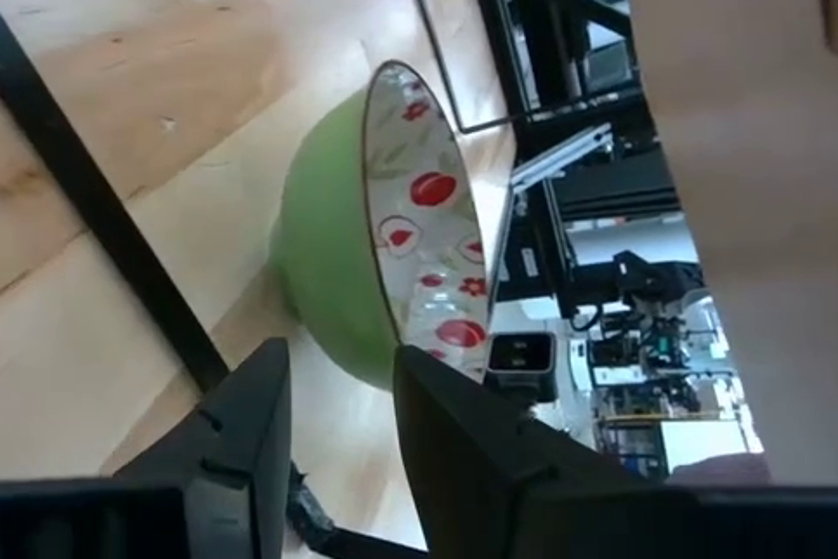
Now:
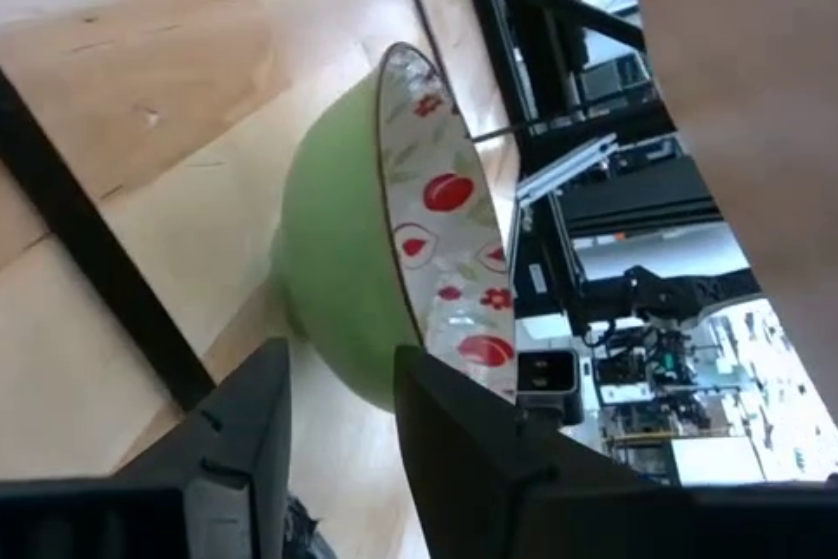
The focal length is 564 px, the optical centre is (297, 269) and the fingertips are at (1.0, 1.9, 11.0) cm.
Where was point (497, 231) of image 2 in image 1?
[476, 225]
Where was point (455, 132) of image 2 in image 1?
[440, 135]
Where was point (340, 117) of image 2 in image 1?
[334, 122]
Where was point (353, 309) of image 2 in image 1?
[339, 295]
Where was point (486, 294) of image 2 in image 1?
[464, 282]
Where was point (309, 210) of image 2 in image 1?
[304, 205]
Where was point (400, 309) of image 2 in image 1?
[378, 297]
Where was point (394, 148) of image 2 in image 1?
[384, 148]
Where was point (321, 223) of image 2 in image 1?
[313, 217]
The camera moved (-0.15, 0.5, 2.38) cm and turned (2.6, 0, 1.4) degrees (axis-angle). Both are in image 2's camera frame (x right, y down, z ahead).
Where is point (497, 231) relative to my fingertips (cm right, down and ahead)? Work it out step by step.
Same point in image 1: (476, 225)
Lens distortion: small
With the camera's turn undone = (476, 225) rotated by (-2.6, 0, -1.4) degrees = (475, 246)
Shift in x = 475 − 497 = -22 px
Pixels from centre = 475 − 297 = 178 px
Depth = (focal length × move right − pixels from centre × move ahead) / shift = (564 × (-0.15) − 178 × 2.38) / (-22) = (-84.6 − 423.64) / (-22) = -508.24 / (-22) = 23.1 cm
Right of the camera = (x − centre x) × depth / focal length = (497 − 297) × 23.1 / 564 = 8.2 cm
Down from the camera = (y − centre y) × depth / focal length = (231 − 269) × 23.1 / 564 = -1.6 cm
Offset = (right, down, depth) − fingertips = (8.2, -1.6, 23.1) − (1.0, 1.9, 11.0) = (7.2, -3.5, 12.1) cm
Between the fingers? no
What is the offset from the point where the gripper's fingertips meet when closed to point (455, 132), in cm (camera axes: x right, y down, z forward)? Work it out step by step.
Same point in image 1: (440, 135)
Lens distortion: small
With the camera's turn undone = (440, 135) rotated by (-2.6, 0, -1.4) degrees = (436, 158)
Shift in y = 158 − 132 = 26 px
Pixels from centre = 158 − 269 = -111 px
Depth = (focal length × move down − pixels from centre × move ahead) / shift = (564 × 0.5 − (-111) × 2.38) / 26 = (282 − (-264.18)) / 26 = 546.18 / 26 = 21.0 cm
Right of the camera = (x − centre x) × depth / focal length = (455 − 297) × 21.0 / 564 = 5.9 cm
Down from the camera = (y − centre y) × depth / focal length = (132 − 269) × 21.0 / 564 = -5.1 cm
Offset = (right, down, depth) − fingertips = (5.9, -5.1, 21.0) − (1.0, 1.9, 11.0) = (4.9, -7.0, 10.0) cm
Between the fingers? no
